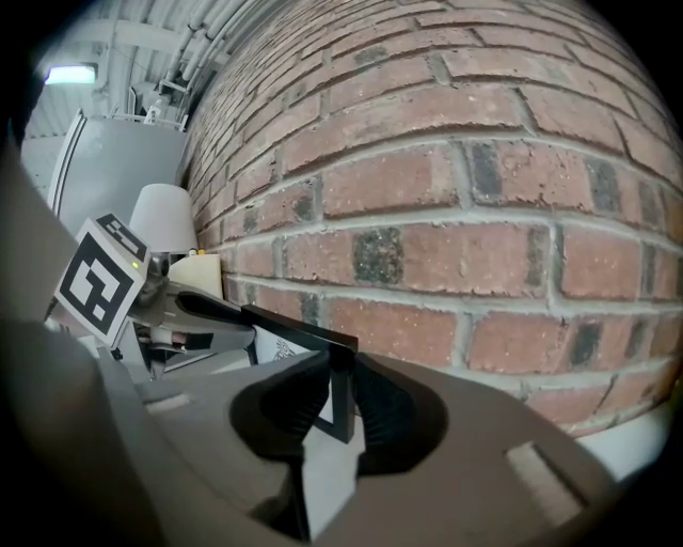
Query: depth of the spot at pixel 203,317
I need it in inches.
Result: About 5.1 inches
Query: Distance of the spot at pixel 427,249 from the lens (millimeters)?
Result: About 101 millimeters
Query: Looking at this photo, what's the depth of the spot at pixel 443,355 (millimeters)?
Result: About 100 millimeters
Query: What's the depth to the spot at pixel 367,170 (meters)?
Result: About 0.116 meters
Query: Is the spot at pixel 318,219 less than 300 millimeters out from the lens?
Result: Yes
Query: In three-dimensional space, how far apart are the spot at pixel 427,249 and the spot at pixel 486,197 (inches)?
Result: About 2.1 inches
